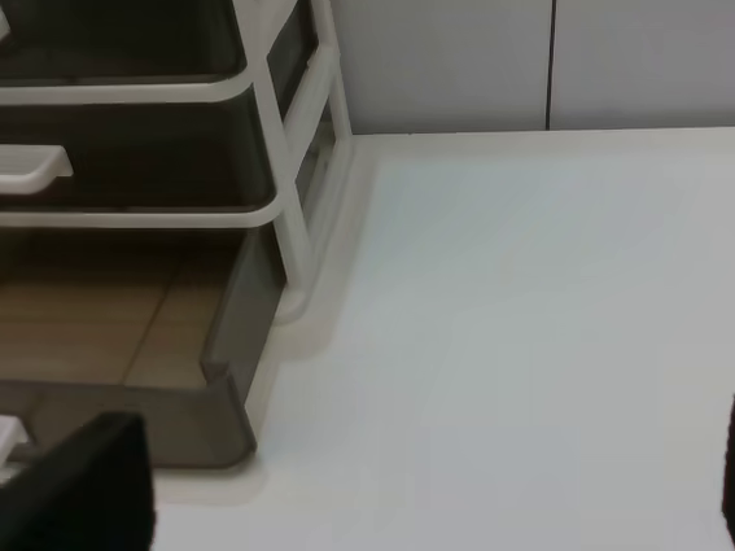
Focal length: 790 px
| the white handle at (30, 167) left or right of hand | left |
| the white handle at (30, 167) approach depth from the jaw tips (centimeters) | 31.8 |
